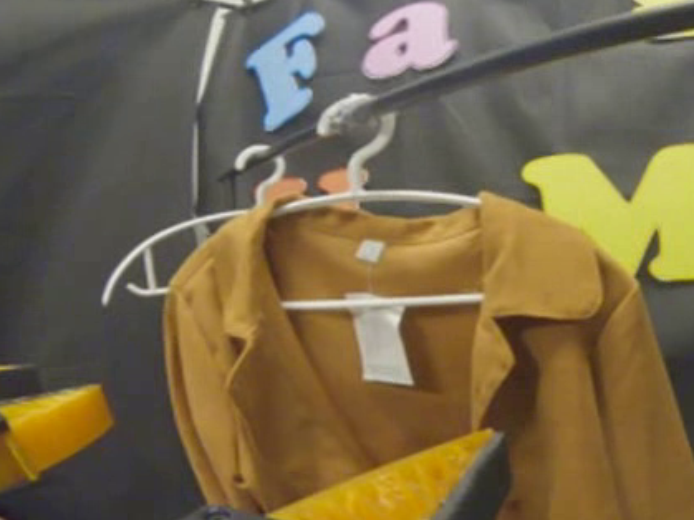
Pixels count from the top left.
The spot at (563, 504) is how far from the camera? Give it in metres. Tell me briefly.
Looks like 0.291 meters.

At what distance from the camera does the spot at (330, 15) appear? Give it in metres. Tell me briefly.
The spot at (330, 15) sits about 0.995 meters away.

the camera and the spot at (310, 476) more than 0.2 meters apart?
Yes.

